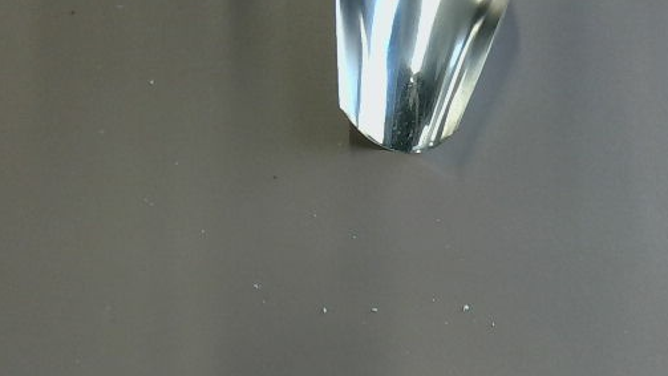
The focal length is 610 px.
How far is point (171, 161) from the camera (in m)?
0.364
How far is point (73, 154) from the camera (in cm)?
36.9
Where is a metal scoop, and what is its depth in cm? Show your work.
Location: (420, 4)
Endpoints: (337, 46), (490, 46)
Size in the image = 490 − 337 = 153 px
Actual size ≈ 8.2 cm
Distance from the camera = focal length × actual size / size in the image = 610 × 8.2 / 153 = 32.7 cm
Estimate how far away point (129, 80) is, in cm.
37.1
